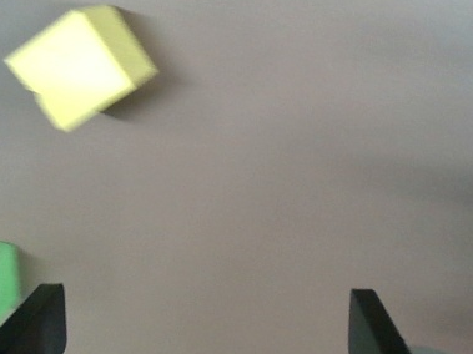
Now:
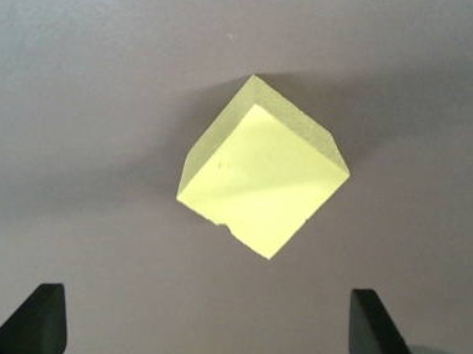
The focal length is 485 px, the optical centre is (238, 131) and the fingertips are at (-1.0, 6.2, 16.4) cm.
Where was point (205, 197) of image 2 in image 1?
[24, 66]
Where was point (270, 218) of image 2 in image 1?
[67, 96]
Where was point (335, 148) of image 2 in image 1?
[141, 71]
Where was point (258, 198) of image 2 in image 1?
[62, 79]
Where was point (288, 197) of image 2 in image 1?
[84, 85]
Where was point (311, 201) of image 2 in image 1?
[99, 94]
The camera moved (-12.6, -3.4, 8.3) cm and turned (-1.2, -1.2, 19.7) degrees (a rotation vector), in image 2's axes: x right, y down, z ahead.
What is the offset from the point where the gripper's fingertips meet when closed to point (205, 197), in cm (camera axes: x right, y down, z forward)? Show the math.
In image 1: (24, 66)
Lens distortion: small
With the camera's turn undone = (24, 66) rotated by (1.2, 1.2, -19.7) degrees = (25, 130)
Parallax in x = 25 - 205 = -180 px
Pixels from centre = 25 - 238 = -213 px
Depth = (focal length * move right - pixels from centre * move ahead) / parallax = (485 * (-12.6) - (-213) * 8.3) / (-180) = (-6111 - (-1767.9)) / (-180) = -4343.1 / (-180) = 24.1 cm
Right of the camera = (x - centre x) * depth / focal length = (205 - 238) * 24.1 / 485 = -1.6 cm
Down from the camera = (y - centre y) * depth / focal length = (197 - 131) * 24.1 / 485 = 3.3 cm
From the fingertips = (right, down, depth) - fingertips = (-1.6, 3.3, 24.1) - (-1.0, 6.2, 16.4) = (-0.6, -2.9, 7.7) cm
Is that point where the fingertips would close? no
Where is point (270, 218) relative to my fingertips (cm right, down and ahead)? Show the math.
In image 1: (67, 96)
Lens distortion: small
With the camera's turn undone = (67, 96) rotated by (1.2, 1.2, -19.7) degrees = (75, 144)
Parallax in x = 75 - 270 = -195 px
Pixels from centre = 75 - 238 = -163 px
Depth = (focal length * move right - pixels from centre * move ahead) / parallax = (485 * (-12.6) - (-163) * 8.3) / (-195) = (-6111 - (-1352.9)) / (-195) = -4758.1 / (-195) = 24.4 cm
Right of the camera = (x - centre x) * depth / focal length = (270 - 238) * 24.4 / 485 = 1.6 cm
Down from the camera = (y - centre y) * depth / focal length = (218 - 131) * 24.4 / 485 = 4.4 cm
From the fingertips = (right, down, depth) - fingertips = (1.6, 4.4, 24.4) - (-1.0, 6.2, 16.4) = (2.6, -1.8, 8.0) cm
Is that point where the fingertips would close? no
